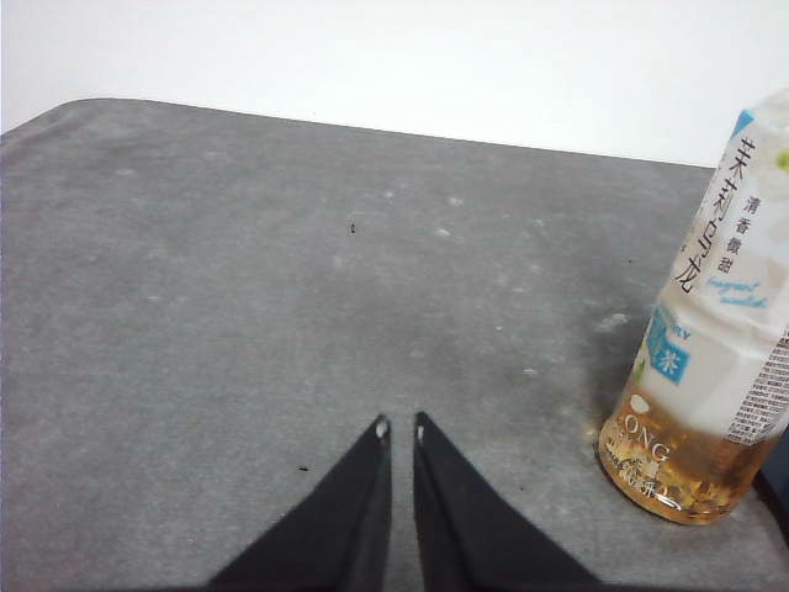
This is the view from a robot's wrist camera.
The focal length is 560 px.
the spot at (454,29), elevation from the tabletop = 121 millimetres
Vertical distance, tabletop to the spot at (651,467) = 22 millimetres
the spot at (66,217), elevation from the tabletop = 0 millimetres
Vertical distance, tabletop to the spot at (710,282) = 109 millimetres
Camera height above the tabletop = 210 millimetres
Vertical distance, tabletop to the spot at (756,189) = 147 millimetres
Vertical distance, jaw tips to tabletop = 118 millimetres
